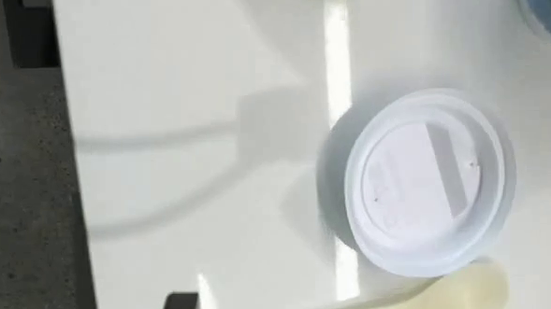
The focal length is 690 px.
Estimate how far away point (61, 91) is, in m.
1.193
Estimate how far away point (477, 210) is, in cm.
36.1
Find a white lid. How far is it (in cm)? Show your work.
Pixel: (426, 183)
Edges: (428, 89), (428, 277)
Apparent size = 277 − 89 = 188 px
Actual size ≈ 9.6 cm
Distance = focal length × actual size ÷ apparent size = 690 × 9.6 ÷ 188 = 35.2 cm
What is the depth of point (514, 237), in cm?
37.5
